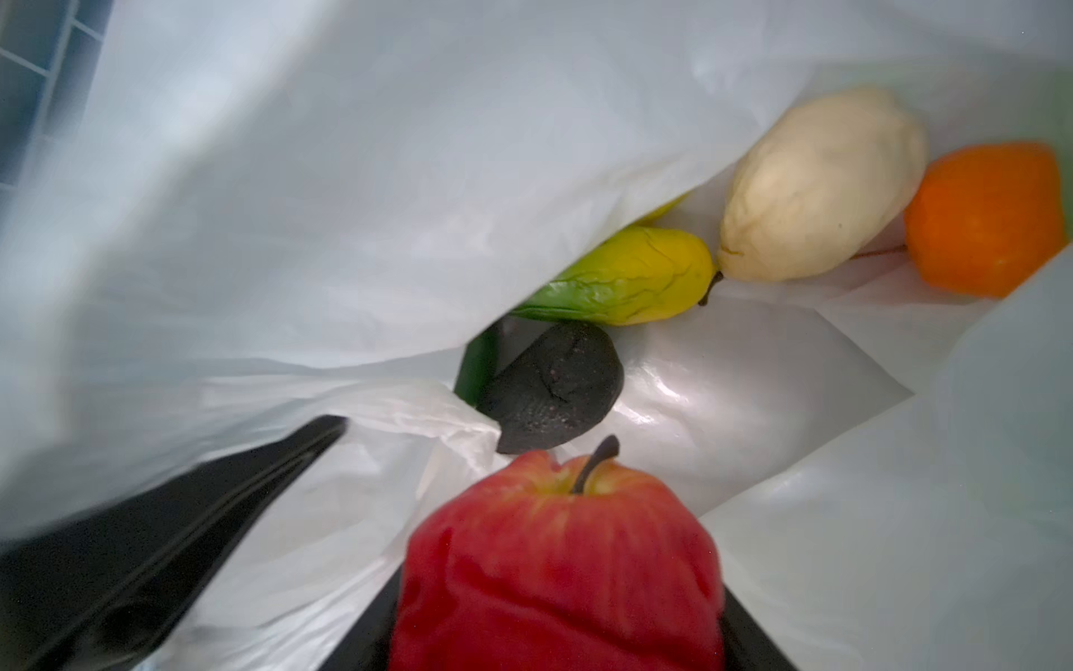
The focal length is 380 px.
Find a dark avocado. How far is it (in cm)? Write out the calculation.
Position in the image: (557, 395)
Edges: (518, 355), (587, 432)
Size in pixels = sqrt((587 - 518)^2 + (432 - 355)^2) = 103 px
Physical size ≈ 5.2 cm
Distance from the camera = focal length * physical size / size in pixels = 380 * 5.2 / 103 = 19.2 cm
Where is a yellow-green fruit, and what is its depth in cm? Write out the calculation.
Position in the image: (632, 279)
Edges: (539, 320), (707, 247)
Size in pixels = sqrt((707 - 539)^2 + (320 - 247)^2) = 183 px
Physical size ≈ 9.2 cm
Distance from the camera = focal length * physical size / size in pixels = 380 * 9.2 / 183 = 19.1 cm
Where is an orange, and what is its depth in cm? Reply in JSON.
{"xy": [987, 221], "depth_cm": 13.9}
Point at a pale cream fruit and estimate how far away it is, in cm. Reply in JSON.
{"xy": [819, 186], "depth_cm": 14.0}
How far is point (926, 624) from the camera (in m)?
0.182
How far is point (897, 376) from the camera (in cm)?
19.0
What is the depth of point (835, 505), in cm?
19.5
